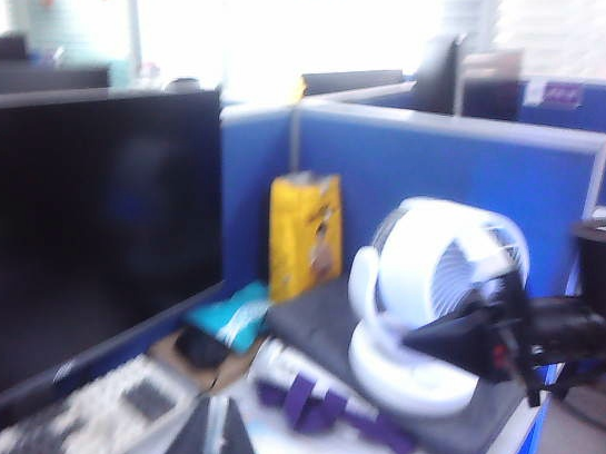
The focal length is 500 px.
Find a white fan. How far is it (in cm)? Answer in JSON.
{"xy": [437, 252], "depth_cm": 68.0}
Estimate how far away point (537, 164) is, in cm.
82.8
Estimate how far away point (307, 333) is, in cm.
90.3
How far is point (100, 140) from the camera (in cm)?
63.5
